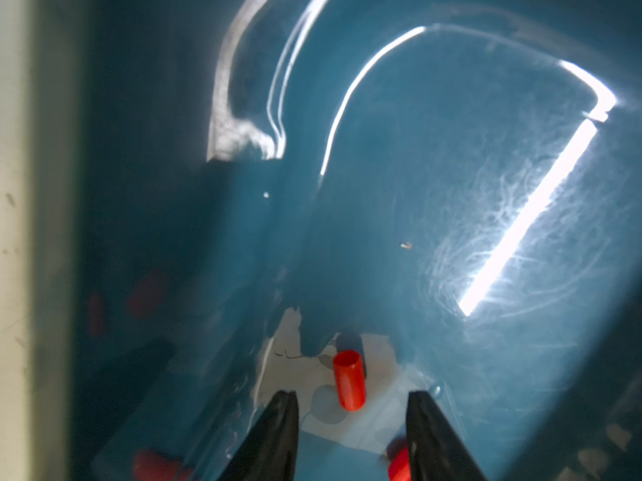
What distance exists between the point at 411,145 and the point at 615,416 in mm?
122

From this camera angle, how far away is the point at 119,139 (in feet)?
0.317

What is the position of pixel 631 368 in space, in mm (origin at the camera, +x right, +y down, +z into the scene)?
(110, 43, 91)

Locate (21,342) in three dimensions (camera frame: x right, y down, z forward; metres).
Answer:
(-0.118, 0.038, 0.129)

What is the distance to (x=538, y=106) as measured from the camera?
74mm

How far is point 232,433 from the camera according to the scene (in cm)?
12.8

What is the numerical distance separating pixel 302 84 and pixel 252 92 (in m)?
0.015

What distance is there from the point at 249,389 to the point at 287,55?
0.112m

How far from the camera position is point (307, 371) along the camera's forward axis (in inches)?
4.46

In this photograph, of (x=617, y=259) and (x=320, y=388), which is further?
(x=320, y=388)

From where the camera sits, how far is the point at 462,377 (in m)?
0.103

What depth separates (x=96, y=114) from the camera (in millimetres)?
95

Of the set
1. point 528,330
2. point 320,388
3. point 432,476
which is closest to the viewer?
point 432,476

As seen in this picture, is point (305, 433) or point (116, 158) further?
point (305, 433)

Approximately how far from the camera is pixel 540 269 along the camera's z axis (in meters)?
0.087

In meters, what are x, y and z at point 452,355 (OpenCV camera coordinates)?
(0.049, 0.039, 0.101)

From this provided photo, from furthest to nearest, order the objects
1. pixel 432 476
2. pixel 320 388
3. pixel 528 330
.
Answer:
1. pixel 320 388
2. pixel 528 330
3. pixel 432 476

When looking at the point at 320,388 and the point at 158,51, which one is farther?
the point at 320,388

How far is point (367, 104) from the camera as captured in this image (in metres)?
0.082

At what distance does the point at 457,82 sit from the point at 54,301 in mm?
156

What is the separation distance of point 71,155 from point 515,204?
0.455ft

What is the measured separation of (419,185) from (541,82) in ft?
0.132

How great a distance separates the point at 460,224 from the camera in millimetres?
87
